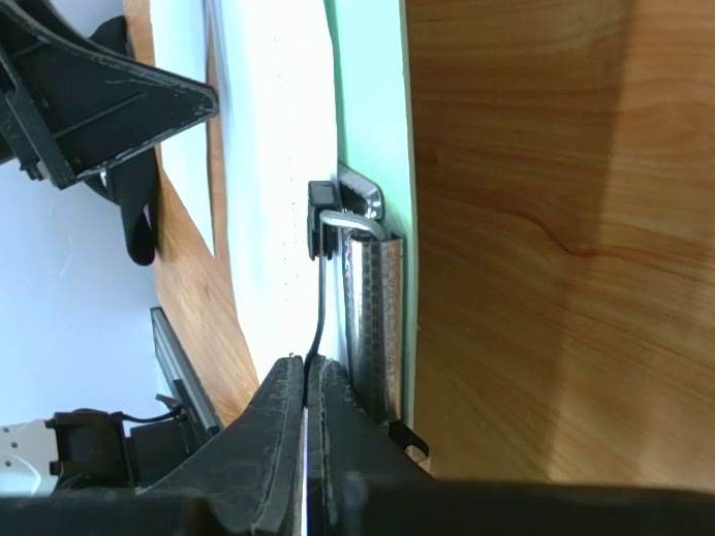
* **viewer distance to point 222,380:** 52.8 cm
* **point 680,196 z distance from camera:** 12.0 cm
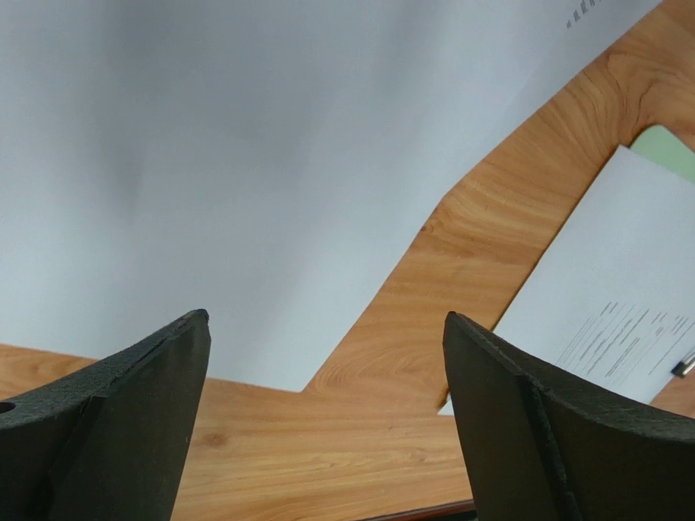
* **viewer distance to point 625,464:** 6.2 cm
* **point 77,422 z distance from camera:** 6.7 cm
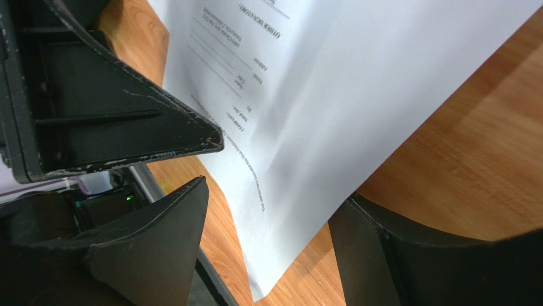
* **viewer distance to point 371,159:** 13.2 cm
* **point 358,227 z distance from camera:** 9.5 cm
